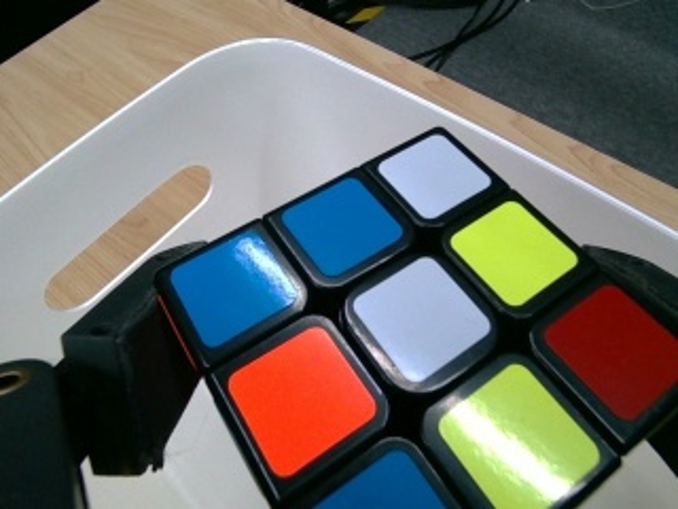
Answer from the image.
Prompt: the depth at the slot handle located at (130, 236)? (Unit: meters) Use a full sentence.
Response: The camera is separated from the slot handle located at (130, 236) by 0.321 m.

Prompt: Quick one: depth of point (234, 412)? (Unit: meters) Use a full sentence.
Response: The range from the camera to point (234, 412) is 0.064 m.

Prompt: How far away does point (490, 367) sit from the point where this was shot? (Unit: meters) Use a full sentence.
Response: In this image, the depth of point (490, 367) is roughly 0.066 m.

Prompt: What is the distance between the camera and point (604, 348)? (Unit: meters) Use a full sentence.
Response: The z-distance from the camera to point (604, 348) is 0.067 m.

